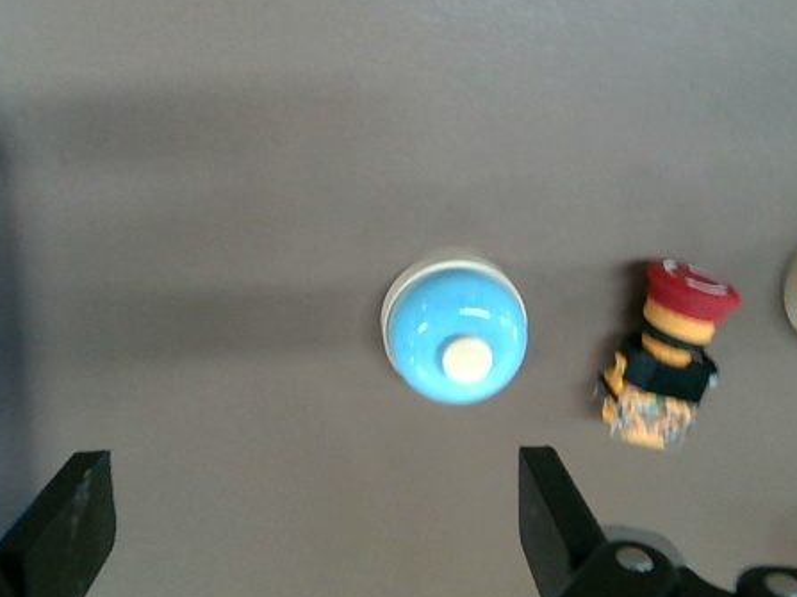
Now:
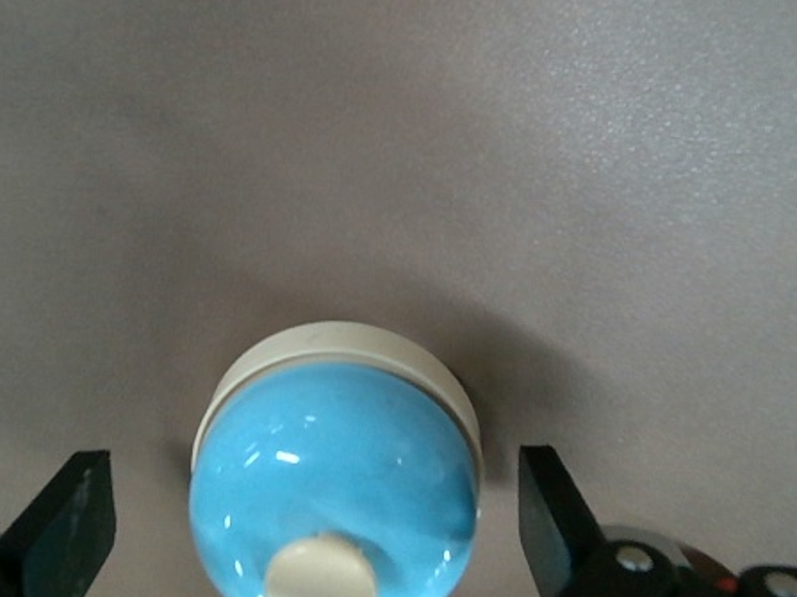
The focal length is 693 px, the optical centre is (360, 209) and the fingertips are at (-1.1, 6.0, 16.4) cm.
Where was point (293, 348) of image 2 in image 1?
[410, 278]
